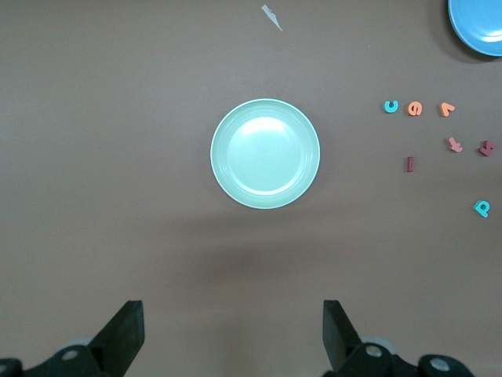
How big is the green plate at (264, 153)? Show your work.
Physical size ≈ 20.0 cm
Opposite edges: (265, 98), (265, 209)
Apparent size = 209 − 98 = 111 px
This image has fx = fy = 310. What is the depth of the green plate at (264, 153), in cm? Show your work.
Distance from the camera = focal length × physical size / apparent size = 310 × 20.0 / 111 = 55.9 cm
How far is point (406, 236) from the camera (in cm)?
60.2
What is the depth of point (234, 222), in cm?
59.2
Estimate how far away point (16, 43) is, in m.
0.537
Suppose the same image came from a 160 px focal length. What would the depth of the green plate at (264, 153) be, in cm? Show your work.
Distance from the camera = focal length × physical size / apparent size = 160 × 20.0 / 111 = 28.8 cm
